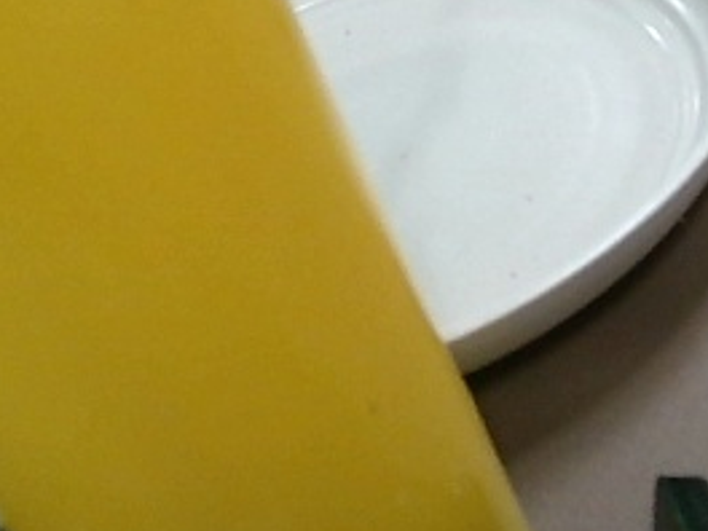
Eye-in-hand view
<question>From the surface at (505, 191), how far is the bottle at pixel (46, 146), in centimetres? Round it.</question>
<answer>17 cm</answer>
<question>am i right that the surface at (626, 280) is further from camera than the bottle at pixel (46, 146)</question>
<answer>Yes</answer>
<question>I need to know which of the surface at (658, 76) and the surface at (4, 186) is farther from the camera.</question>
<answer>The surface at (658, 76)</answer>
<question>Which one is deeper in the image, the surface at (548, 526) or the surface at (505, 191)?</question>
<answer>The surface at (505, 191)</answer>
<question>Can you tell how far the surface at (529, 87) is from the camera, in centimetres? Round it.</question>
<answer>25 cm</answer>
<question>Distance of the surface at (647, 231) from the lens, in centimetres? Round it.</question>
<answer>17 cm</answer>
